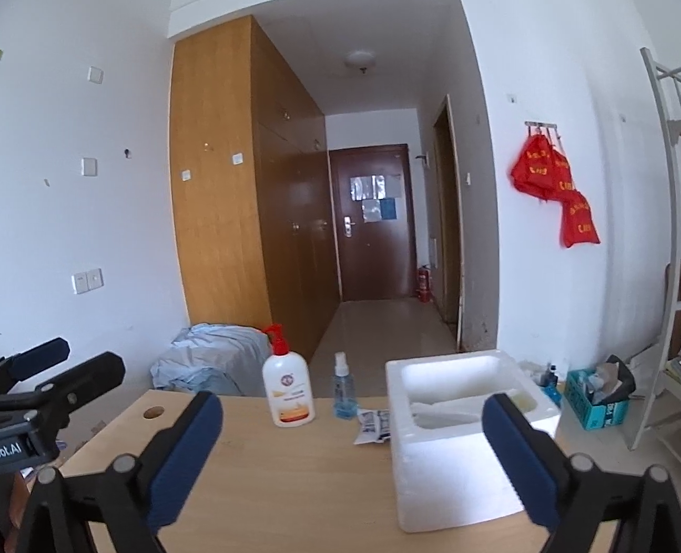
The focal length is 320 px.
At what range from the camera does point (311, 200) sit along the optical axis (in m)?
3.05

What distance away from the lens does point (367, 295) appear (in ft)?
14.01

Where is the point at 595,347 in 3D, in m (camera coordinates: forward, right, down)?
(1.470, 1.543, 0.395)

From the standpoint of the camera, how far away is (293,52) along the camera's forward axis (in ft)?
7.04

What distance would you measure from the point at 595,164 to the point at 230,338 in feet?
7.46

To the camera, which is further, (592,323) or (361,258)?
(361,258)

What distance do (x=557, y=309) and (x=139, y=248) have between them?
2282 mm

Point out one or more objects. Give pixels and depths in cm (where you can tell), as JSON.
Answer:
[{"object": "small blue spray bottle", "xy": [343, 392], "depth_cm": 55.7}, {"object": "wooden desk", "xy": [298, 513], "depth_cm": 34.1}, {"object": "bunk bed", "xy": [673, 208]}, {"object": "white foam box", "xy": [461, 450], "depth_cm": 25.8}]

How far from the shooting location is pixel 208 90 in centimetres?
162.0

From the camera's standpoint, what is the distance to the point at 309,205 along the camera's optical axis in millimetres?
2927

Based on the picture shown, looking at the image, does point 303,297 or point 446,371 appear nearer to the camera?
point 446,371

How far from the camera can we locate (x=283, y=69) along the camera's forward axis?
7.163ft

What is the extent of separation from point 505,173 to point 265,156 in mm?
1369

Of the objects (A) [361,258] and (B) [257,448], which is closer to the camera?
(B) [257,448]

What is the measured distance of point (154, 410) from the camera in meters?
0.62

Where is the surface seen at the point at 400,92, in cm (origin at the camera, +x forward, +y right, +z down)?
(322.9, 66.8, -212.6)

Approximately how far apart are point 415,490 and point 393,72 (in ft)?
10.87

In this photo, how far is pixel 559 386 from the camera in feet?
5.04
